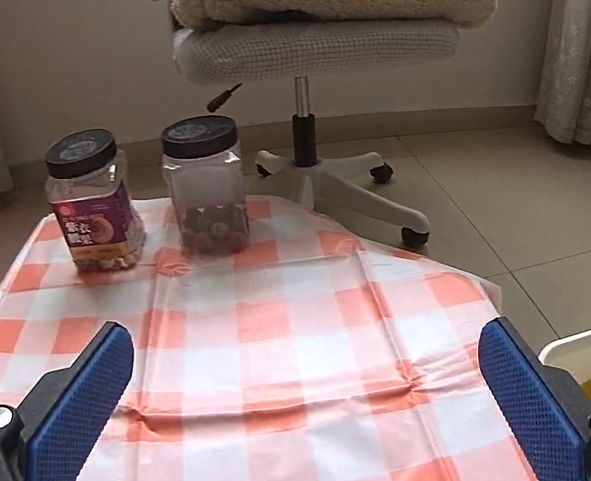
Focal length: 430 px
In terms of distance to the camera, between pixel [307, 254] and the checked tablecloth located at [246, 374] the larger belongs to pixel [307, 254].
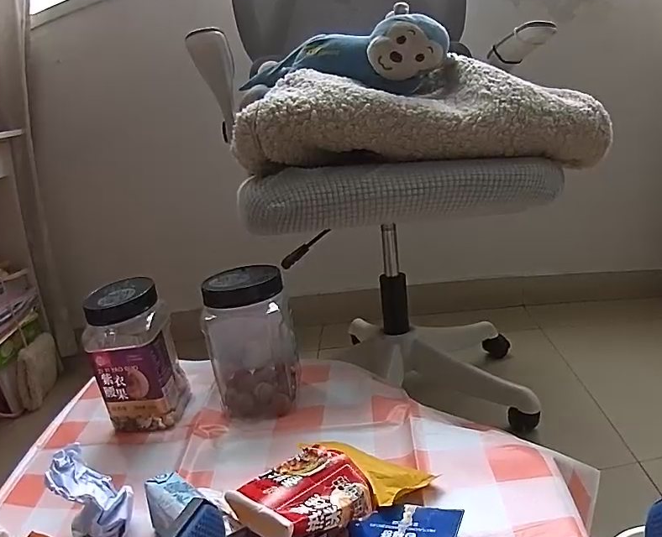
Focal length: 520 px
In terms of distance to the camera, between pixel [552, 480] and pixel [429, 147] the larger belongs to pixel [429, 147].
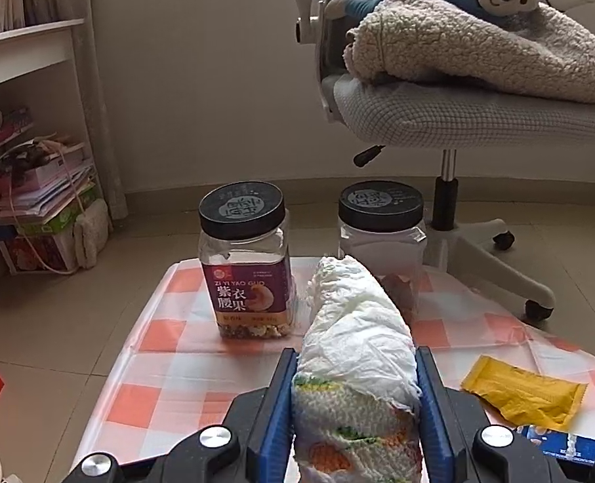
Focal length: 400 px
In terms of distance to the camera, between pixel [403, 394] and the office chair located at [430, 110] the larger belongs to the office chair located at [430, 110].
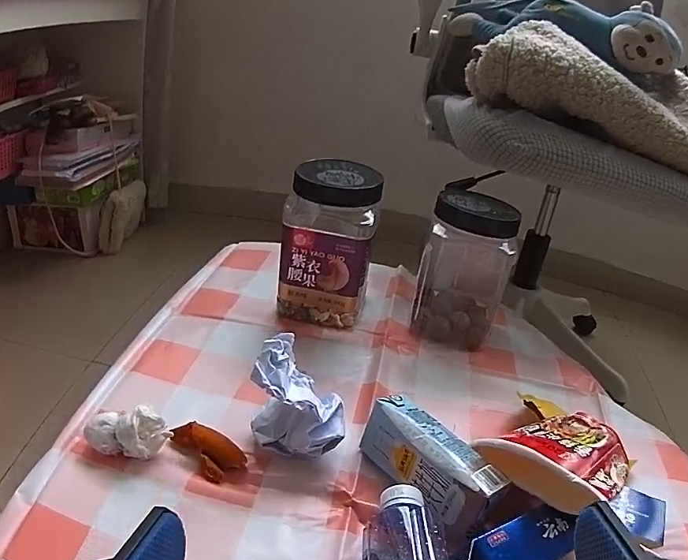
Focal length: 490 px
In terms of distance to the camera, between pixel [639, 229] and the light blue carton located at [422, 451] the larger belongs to pixel [639, 229].
